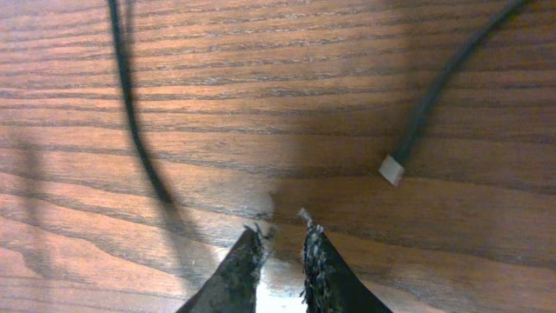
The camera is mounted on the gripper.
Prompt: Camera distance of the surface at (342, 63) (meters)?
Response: 0.110 m

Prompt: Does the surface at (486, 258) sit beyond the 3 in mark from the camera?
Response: yep

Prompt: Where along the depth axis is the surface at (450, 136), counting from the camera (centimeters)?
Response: 10.0 cm

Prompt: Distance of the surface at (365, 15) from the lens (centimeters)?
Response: 10.9 cm

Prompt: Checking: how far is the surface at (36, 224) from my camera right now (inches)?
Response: 5.4 in

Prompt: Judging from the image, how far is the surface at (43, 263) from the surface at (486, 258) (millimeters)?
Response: 190 mm

